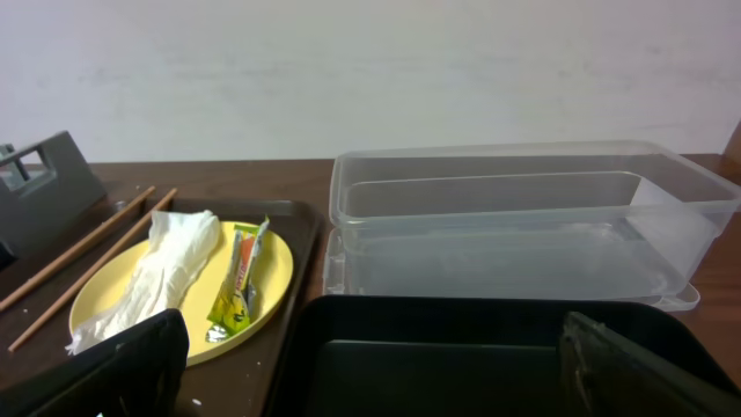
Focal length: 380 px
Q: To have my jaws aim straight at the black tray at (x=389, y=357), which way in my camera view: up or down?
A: Down
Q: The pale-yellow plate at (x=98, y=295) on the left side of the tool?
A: Yes
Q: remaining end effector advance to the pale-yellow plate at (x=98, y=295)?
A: About 19.7cm
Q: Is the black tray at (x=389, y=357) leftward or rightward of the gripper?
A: Right
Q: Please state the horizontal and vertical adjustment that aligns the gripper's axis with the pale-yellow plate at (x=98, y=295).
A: Left 24.2cm, then down 14.1cm
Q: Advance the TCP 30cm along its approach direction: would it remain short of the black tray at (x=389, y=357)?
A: No
